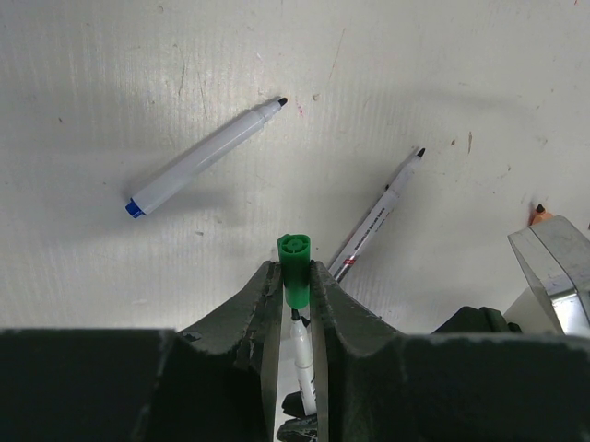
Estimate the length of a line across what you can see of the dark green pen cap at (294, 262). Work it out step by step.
Actual size ≈ 3.0 cm
Endpoints: (294, 235), (294, 308)
Size in pixels = 308 - 235 = 73 px
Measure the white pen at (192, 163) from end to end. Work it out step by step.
Actual size ≈ 8.3 cm
Endpoints: (129, 212), (277, 99)
Size in pixels = sqrt((277 - 129)^2 + (212 - 99)^2) = 186 px
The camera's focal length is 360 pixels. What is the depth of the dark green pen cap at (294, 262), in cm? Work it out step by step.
Depth = focal length * actual size / size in pixels = 360 * 3.0 / 73 = 14.8 cm
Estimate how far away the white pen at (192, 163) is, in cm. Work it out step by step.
Depth = focal length * actual size / size in pixels = 360 * 8.3 / 186 = 16.1 cm
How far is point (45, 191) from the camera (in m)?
0.143
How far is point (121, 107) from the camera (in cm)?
14.4
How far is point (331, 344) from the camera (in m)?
0.067
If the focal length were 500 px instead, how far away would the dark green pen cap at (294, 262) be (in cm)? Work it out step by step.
Depth = focal length * actual size / size in pixels = 500 * 3.0 / 73 = 20.5 cm
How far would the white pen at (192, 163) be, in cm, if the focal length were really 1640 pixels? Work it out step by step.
Depth = focal length * actual size / size in pixels = 1640 * 8.3 / 186 = 73.2 cm
